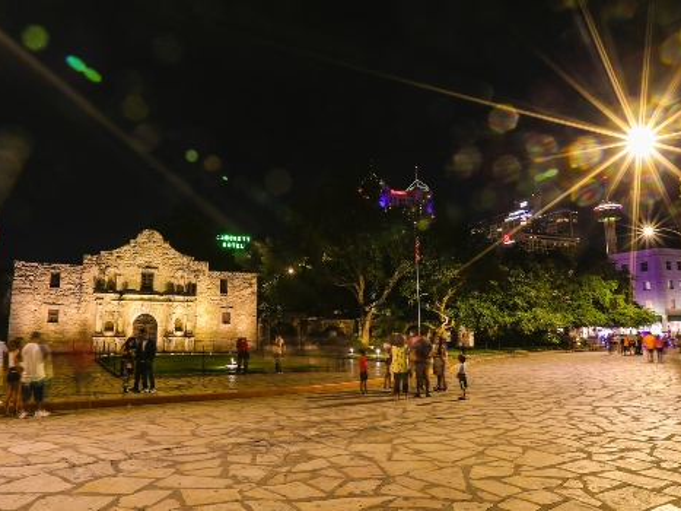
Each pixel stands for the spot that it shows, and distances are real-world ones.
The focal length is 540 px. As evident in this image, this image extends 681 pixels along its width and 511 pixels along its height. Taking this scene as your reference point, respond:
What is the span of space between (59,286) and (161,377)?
26.8 meters

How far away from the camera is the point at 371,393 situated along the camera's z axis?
46.8ft

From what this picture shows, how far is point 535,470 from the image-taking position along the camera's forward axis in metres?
5.98

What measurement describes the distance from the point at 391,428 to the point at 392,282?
31.0 metres

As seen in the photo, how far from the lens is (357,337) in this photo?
42456mm

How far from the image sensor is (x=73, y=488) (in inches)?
212

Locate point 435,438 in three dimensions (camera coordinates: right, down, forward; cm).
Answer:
(136, 263, 781)

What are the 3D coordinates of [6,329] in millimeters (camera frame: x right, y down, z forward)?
(-25222, 5572, 41402)

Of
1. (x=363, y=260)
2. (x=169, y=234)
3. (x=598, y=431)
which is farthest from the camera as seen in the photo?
(x=169, y=234)

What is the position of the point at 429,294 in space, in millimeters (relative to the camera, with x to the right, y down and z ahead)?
(6701, 2912, 40874)

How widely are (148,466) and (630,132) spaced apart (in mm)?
16170

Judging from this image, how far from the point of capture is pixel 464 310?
4166cm

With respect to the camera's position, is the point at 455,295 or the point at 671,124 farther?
the point at 455,295

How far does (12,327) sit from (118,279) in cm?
767

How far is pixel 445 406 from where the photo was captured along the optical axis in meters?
11.4

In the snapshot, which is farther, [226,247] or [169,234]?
[226,247]

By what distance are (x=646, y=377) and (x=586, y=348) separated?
30.6 m

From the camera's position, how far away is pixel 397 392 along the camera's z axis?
13.2 meters

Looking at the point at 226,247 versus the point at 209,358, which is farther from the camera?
the point at 226,247

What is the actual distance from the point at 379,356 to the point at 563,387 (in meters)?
13.5

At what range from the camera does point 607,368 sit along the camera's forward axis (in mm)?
22113

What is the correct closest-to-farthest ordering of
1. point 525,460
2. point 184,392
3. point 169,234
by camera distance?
point 525,460, point 184,392, point 169,234

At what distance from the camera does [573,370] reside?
21473 millimetres
